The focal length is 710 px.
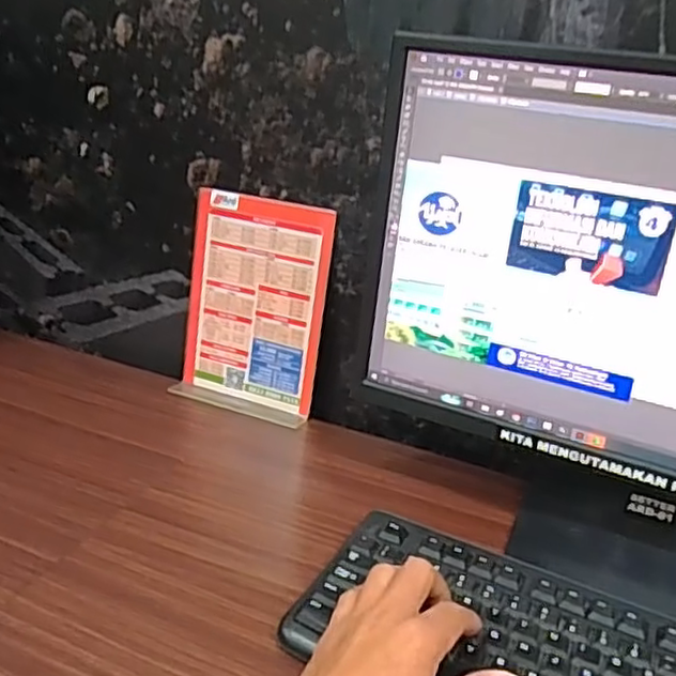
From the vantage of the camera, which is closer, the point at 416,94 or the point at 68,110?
the point at 416,94

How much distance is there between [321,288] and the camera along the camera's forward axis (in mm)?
703

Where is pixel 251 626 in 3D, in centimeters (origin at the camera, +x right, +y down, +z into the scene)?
(-5.6, 18.7, 46.3)

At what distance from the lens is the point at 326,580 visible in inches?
19.01

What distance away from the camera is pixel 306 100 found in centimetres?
65.9

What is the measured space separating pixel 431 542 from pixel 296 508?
4.69 inches

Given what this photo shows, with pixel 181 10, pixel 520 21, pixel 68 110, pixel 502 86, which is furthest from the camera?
pixel 68 110

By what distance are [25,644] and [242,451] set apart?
0.882 ft

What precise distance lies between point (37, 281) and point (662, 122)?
2.324 ft

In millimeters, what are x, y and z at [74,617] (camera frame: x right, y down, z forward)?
(-168, 179, 457)

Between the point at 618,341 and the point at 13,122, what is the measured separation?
689 millimetres

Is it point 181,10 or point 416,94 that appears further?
point 181,10

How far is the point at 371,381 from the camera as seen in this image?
1.991ft

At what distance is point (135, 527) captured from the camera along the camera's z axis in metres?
0.55

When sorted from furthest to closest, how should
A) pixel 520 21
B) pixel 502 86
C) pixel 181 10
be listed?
pixel 181 10
pixel 520 21
pixel 502 86

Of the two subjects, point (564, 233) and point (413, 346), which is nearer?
point (564, 233)

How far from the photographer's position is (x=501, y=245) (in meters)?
0.52

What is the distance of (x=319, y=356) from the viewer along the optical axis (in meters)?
0.73

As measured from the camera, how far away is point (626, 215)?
1.583 ft

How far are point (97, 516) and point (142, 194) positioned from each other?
1.175 ft

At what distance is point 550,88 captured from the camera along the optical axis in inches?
18.89

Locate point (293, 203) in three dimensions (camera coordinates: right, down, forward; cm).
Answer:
(-4.3, -13.1, 69.8)

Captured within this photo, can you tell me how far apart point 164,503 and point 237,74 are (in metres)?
0.40
